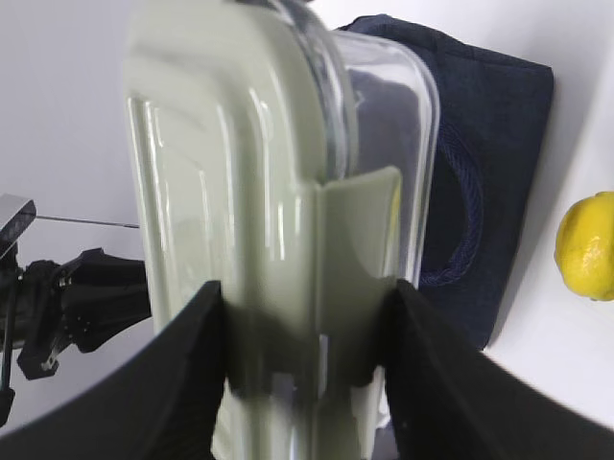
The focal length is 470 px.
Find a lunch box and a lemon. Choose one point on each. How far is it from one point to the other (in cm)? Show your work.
Lunch box: at (260, 192), depth ≈ 9.2 cm
Lemon: at (587, 245), depth ≈ 29.0 cm
Offset across the image ≈ 18.1 cm
Depth offset = 29.0 - 9.2 = 19.8 cm
Straight-line distance = sqrt(offset across the image^2 + depth offset^2) = sqrt(18.1^2 + 19.8^2) = 26.8 cm
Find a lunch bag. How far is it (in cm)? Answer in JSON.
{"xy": [489, 144], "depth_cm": 34.5}
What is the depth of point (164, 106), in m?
0.124
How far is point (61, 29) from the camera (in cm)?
84.9
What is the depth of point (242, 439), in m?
0.115
